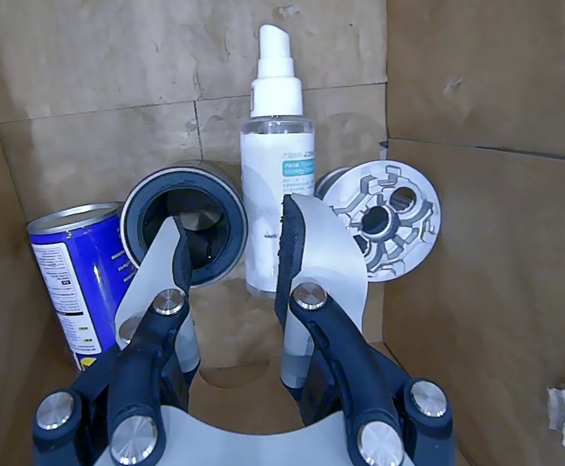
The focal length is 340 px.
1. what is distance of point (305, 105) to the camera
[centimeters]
18.9
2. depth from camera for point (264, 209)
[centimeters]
16.7
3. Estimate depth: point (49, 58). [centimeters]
16.3
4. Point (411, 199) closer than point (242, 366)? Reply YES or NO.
YES
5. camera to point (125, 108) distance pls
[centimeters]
17.6
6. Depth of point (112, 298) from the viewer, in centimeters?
16.6
